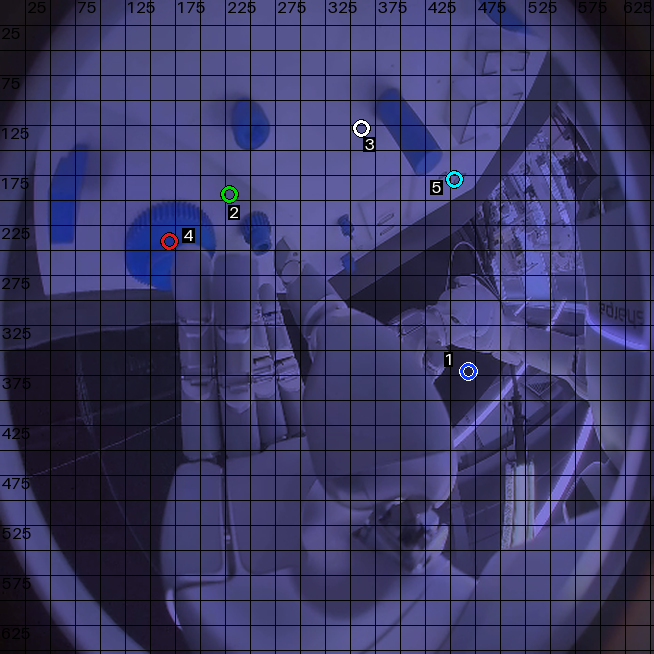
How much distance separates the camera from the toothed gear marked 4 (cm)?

7.8 centimetres

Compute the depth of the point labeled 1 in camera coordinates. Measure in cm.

108.3 centimetres

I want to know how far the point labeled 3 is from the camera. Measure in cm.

7.9 centimetres

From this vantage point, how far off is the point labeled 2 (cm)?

9.2 centimetres

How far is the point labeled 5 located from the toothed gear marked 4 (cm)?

30.3 centimetres

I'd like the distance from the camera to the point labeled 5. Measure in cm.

17.5 centimetres

